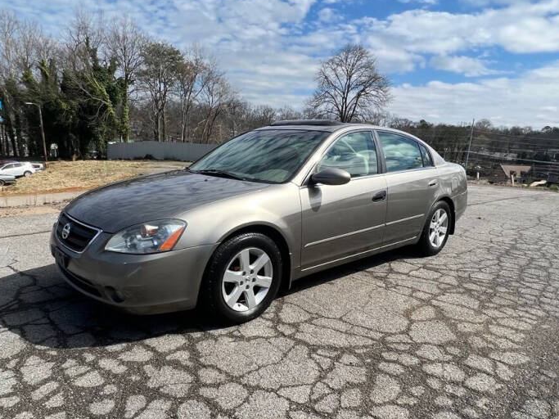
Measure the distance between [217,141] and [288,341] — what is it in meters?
59.9

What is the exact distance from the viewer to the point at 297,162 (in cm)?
351

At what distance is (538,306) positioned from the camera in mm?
3679

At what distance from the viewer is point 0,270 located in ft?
12.8

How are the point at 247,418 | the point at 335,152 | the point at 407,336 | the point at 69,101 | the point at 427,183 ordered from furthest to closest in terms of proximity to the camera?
the point at 69,101 → the point at 427,183 → the point at 335,152 → the point at 407,336 → the point at 247,418

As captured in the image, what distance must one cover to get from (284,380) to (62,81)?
46.6 m

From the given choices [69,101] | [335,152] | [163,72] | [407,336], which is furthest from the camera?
[163,72]

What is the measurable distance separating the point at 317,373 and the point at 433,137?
83.9 feet

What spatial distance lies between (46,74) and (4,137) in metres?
16.5

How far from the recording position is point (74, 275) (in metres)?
2.75

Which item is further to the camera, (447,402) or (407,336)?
(407,336)

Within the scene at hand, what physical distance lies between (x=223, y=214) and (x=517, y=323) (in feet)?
8.57

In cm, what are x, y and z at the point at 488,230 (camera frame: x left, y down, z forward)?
(-366, 37, 694)

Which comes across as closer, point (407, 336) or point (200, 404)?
point (200, 404)

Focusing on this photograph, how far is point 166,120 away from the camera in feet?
190

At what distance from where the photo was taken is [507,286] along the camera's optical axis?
13.6 feet

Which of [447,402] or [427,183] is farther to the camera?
[427,183]

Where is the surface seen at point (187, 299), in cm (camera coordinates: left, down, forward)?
(64, 63, 268)

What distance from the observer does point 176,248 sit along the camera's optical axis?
8.46 ft

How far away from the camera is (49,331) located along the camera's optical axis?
274 centimetres

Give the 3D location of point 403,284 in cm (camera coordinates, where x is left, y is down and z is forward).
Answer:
(-127, 78, 403)

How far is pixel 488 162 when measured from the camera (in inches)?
893

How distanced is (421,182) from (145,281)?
3.30 metres
